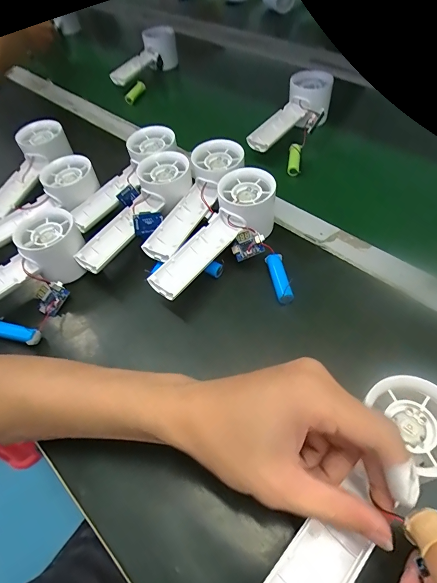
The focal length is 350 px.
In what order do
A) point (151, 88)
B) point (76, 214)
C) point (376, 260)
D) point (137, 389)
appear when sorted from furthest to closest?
point (151, 88) → point (76, 214) → point (376, 260) → point (137, 389)

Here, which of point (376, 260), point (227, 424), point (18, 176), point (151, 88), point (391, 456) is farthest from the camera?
point (151, 88)

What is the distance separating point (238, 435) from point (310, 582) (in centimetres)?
9.3

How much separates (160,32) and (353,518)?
2.628 feet

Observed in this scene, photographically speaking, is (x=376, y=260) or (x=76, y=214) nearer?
(x=376, y=260)

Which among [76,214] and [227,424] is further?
[76,214]

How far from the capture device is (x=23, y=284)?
1.104ft

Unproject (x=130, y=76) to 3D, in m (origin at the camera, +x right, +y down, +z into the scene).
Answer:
(-0.158, -0.385, 0.633)

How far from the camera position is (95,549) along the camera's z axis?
1.251 feet

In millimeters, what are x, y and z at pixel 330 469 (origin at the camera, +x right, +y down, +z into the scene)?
(64, 102, 202)

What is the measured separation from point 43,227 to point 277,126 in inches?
12.82

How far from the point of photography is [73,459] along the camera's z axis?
262mm

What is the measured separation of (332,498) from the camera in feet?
0.578

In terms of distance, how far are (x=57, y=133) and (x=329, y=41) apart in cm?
105.0

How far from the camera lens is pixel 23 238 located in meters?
0.342

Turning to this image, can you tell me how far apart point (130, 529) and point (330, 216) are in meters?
0.413

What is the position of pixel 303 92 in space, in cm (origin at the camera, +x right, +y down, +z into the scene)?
(11.9, -27.8, 49.5)

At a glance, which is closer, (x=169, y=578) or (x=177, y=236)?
(x=169, y=578)

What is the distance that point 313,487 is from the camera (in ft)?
0.580

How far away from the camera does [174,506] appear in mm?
241

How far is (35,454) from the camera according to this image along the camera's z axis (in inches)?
39.34

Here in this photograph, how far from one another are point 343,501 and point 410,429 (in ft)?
0.227

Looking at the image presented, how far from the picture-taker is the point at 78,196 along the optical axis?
1.293 feet
